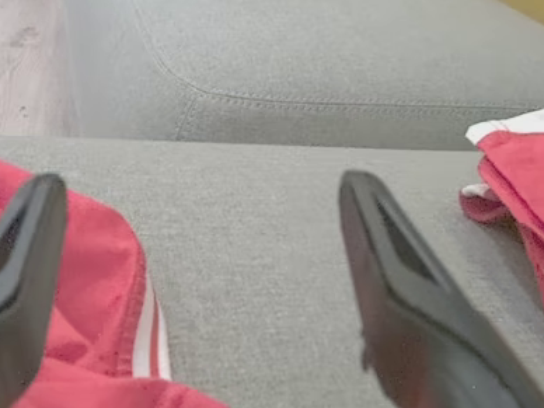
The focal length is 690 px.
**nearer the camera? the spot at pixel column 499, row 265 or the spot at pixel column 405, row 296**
The spot at pixel column 405, row 296

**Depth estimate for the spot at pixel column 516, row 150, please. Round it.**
32 centimeters

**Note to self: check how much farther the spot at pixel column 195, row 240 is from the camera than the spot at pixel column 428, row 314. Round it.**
20 centimeters

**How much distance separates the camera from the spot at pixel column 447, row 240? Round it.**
33 centimeters

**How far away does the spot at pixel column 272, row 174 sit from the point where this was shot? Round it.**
37 centimeters

